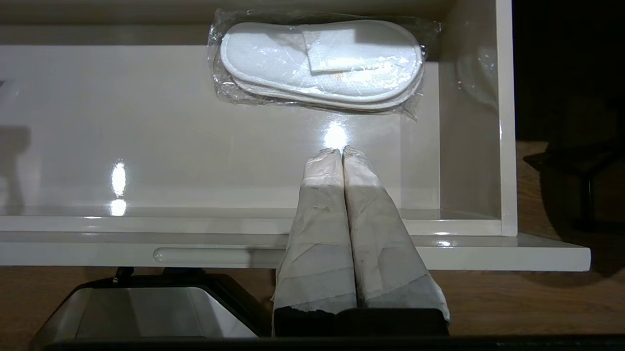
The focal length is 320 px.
Relative to the camera, pixel (102, 302) is deeper than pixel (337, 67) by one hundred sixty-seven millimetres.
The distance between the camera and pixel (261, 33) comes out to four hundred one millimetres.
In this image, the depth of pixel (522, 82) is roughly eight hundred thirty-five millimetres.
The camera is separated from pixel (430, 196) by four hundred twenty-eight millimetres.
